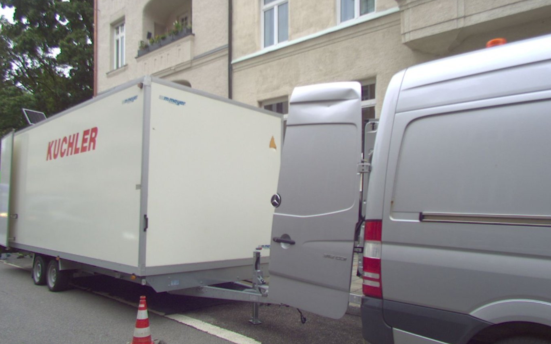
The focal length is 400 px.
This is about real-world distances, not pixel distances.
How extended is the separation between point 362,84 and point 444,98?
2.11ft

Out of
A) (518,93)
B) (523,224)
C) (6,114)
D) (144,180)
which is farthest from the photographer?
(6,114)

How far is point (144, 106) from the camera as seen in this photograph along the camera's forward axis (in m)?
4.58

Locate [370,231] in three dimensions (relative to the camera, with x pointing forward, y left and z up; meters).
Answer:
(3.10, -0.72, -0.45)

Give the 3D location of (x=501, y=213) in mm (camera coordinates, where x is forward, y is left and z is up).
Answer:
(2591, -1402, -256)

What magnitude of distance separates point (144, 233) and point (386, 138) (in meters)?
2.84

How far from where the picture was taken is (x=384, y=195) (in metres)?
3.09

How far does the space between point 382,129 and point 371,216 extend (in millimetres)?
677

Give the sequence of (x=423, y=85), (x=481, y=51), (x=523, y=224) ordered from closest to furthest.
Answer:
(x=523, y=224) → (x=481, y=51) → (x=423, y=85)

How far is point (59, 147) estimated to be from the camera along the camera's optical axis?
6.29 m

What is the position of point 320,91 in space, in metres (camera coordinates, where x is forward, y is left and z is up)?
(3.60, -0.39, 0.69)

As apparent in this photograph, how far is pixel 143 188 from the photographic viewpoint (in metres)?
4.47

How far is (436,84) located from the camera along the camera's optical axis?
302 centimetres

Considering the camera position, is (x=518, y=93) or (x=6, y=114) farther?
(x=6, y=114)

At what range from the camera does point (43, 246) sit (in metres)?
6.51

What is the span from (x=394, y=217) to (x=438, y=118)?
765mm

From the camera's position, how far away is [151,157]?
181 inches

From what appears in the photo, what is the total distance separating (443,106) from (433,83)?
21 cm

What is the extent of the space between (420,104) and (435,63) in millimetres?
317

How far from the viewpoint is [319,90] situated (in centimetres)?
362

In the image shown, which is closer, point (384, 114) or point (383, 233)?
point (383, 233)

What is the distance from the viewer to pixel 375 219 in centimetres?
309

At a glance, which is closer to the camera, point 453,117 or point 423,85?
point 453,117
